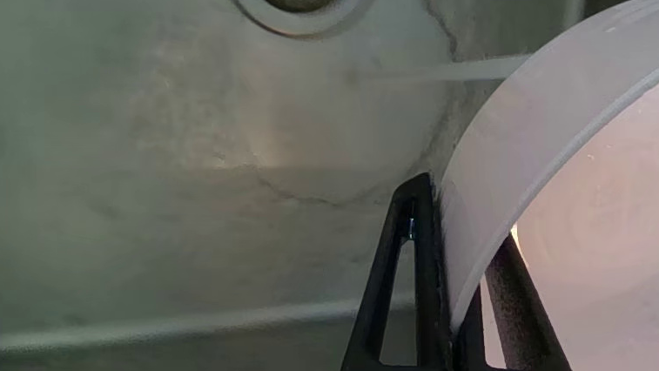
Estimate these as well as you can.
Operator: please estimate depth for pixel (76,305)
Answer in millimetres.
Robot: 396 mm
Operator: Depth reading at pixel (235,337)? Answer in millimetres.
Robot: 430 mm
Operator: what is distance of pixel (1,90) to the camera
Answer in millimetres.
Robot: 352 mm
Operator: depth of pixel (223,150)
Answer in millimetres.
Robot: 409 mm
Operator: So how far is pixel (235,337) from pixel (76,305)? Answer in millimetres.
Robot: 111 mm
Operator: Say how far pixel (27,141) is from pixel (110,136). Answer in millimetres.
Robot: 46 mm
